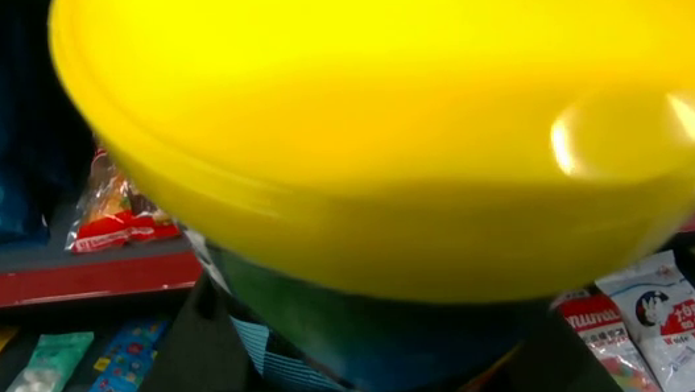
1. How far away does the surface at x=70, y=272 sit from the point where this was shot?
about 49.6 cm
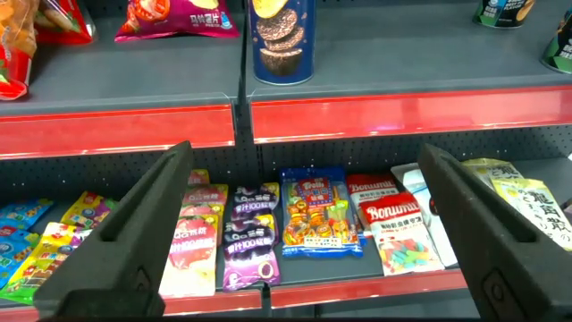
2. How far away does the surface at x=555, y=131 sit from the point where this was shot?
about 78.8 cm
